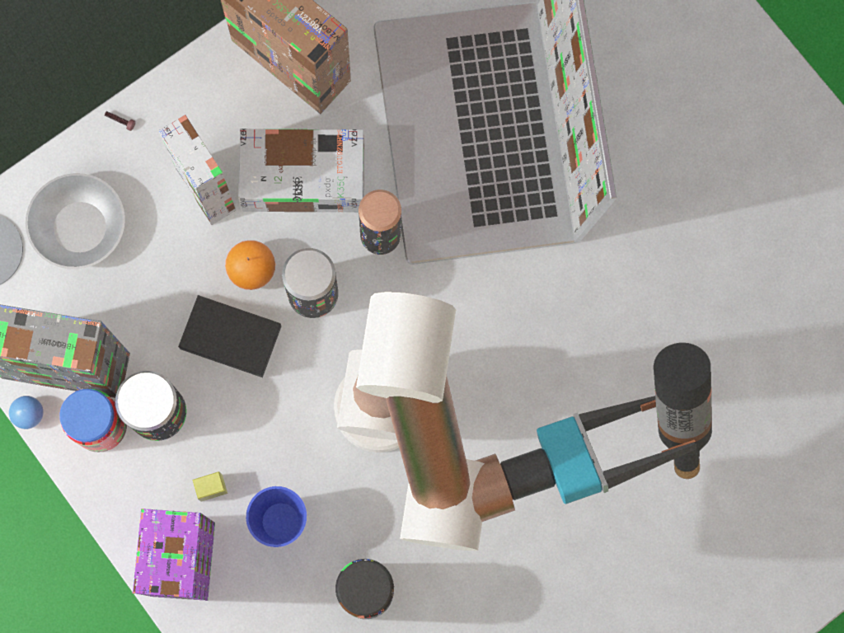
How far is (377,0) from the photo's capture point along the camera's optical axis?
7.217 ft

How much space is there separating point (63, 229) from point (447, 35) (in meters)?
0.570

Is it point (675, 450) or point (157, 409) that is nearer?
point (675, 450)

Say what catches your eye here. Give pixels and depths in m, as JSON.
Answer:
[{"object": "block", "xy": [209, 486], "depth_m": 2.027}, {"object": "ball", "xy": [25, 412], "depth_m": 2.039}]

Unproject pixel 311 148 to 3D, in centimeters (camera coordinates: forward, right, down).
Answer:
(208.9, -14.2, -21.5)

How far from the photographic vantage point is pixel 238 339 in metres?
2.082

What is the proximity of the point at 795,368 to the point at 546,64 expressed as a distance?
20.41 inches

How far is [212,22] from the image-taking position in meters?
2.881

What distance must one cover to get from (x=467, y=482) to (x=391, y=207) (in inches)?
16.10

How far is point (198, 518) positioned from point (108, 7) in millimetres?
1007

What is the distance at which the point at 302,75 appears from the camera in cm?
206.4

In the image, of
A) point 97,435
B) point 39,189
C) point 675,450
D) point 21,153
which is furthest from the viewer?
point 21,153

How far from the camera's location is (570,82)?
6.734 ft

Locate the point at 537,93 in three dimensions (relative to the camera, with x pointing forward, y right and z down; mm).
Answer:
(2166, 154, -297)

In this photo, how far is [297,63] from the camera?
2.031 m

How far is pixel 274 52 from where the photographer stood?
2066 mm

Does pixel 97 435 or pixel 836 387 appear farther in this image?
pixel 836 387

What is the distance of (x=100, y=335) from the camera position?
1.897 m
